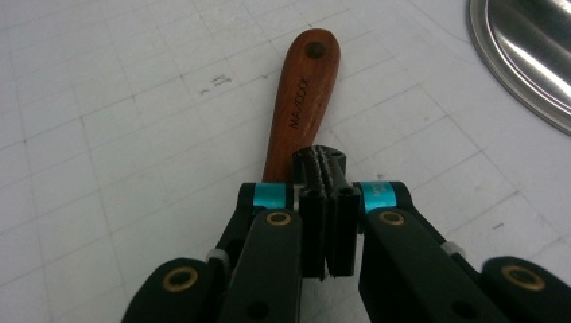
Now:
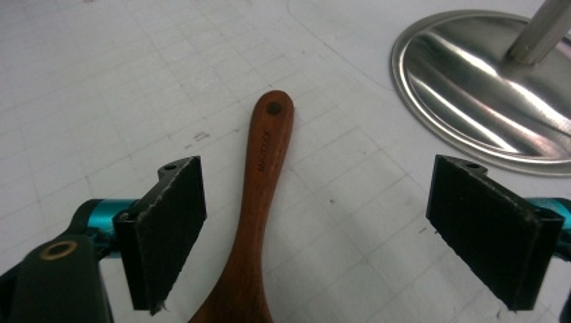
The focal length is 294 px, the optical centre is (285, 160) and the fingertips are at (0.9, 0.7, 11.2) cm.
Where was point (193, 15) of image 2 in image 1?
out of view
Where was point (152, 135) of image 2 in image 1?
[162, 74]
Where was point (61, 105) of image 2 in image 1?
[59, 31]
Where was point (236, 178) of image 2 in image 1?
[260, 135]
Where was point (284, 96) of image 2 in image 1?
[329, 36]
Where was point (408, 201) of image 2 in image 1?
[481, 185]
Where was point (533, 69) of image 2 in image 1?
out of view
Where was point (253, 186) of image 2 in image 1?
[282, 146]
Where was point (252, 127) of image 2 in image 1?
[285, 73]
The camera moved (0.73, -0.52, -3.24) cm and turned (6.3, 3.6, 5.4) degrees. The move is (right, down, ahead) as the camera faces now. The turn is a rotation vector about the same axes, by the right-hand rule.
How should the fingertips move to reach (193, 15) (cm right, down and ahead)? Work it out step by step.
In image 1: out of view, so can't triangulate
Depth ~ 23.7 cm
Right of the camera = (x - centre x) * depth / focal length = (193 - 285) * 23.7 / 294 = -7.4 cm
Down from the camera = (y - centre y) * depth / focal length = (15 - 160) * 23.7 / 294 = -11.7 cm
From the fingertips = (right, down, depth) - fingertips = (-7.4, -11.7, 23.7) - (0.9, 0.7, 11.2) = (-8.3, -12.4, 12.5) cm
If I closed now, would that point be between the fingertips? no
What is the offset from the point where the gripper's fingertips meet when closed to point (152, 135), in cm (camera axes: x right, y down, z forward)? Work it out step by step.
In image 1: (162, 74)
Lens distortion: small
Without the rotation = (162, 74) rotated by (-6.3, -3.6, -5.4) degrees = (137, 119)
Shift in y = 119 - 135 = -16 px
Pixels from centre = 119 - 160 = -41 px
Depth = (focal length * move down - pixels from centre * move ahead) / shift = (294 * (-0.52) - (-41) * (-3.24)) / (-16) = (-152.88 - 132.84) / (-16) = -285.72 / (-16) = 17.9 cm
Right of the camera = (x - centre x) * depth / focal length = (152 - 285) * 17.9 / 294 = -8.1 cm
Down from the camera = (y - centre y) * depth / focal length = (135 - 160) * 17.9 / 294 = -1.5 cm
From the fingertips = (right, down, depth) - fingertips = (-8.1, -1.5, 17.9) - (0.9, 0.7, 11.2) = (-9.0, -2.2, 6.7) cm
If I closed now, would that point be between the fingertips? no
